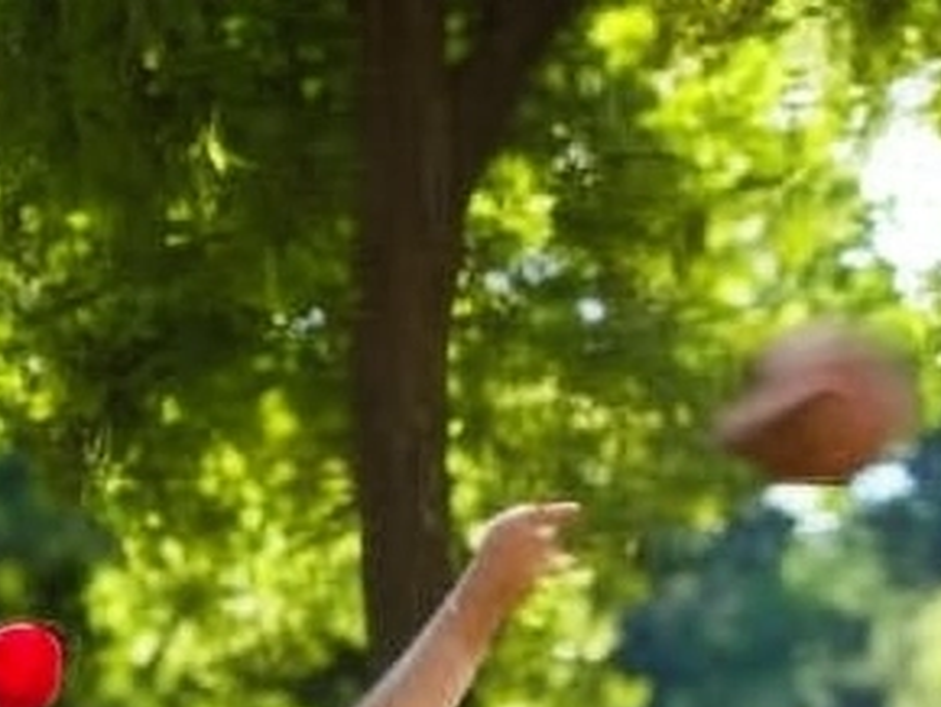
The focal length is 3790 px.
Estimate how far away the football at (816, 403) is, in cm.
416.0
